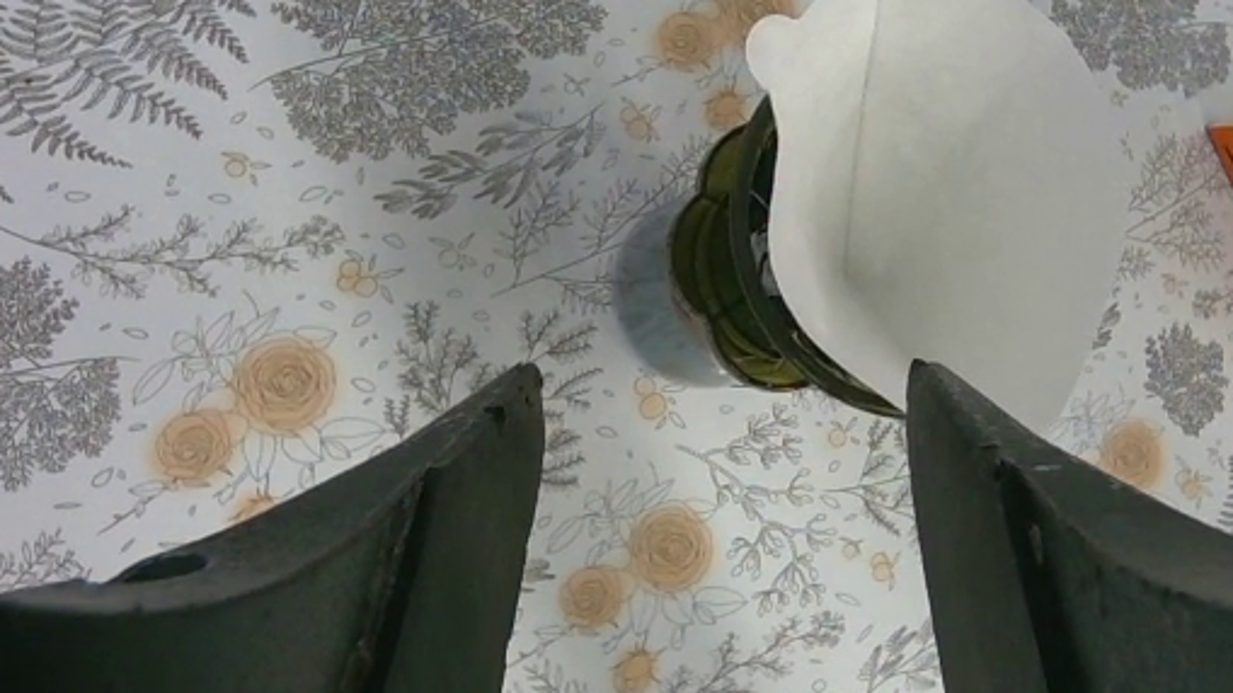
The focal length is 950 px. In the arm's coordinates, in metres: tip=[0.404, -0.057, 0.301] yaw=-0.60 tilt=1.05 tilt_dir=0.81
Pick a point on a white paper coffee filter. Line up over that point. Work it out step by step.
White paper coffee filter: pixel (948, 214)
Where the gripper would land: (545, 410)
Error right in the picture ≈ 0.075 m
Error up in the picture ≈ 0.046 m
Picture right, in the arm's axes = (cos(yaw), sin(yaw)) = (cos(-0.60), sin(-0.60)) = (0.825, -0.565)
Picture up, in the arm's axes = (-sin(yaw), cos(yaw)) = (0.565, 0.825)
Move = error right · picture right + error up · picture up = 0.075 · (0.825, -0.565) + 0.046 · (0.565, 0.825) = (0.088, -0.004) m
Target = tip + move = (0.404, -0.057) + (0.088, -0.004) = (0.492, -0.061) m
Distance to move = √(0.088² + (-0.004)²) = 0.088 m
Lined up already (within 0.02 m)? 0.088 ≥ 0.02, so no
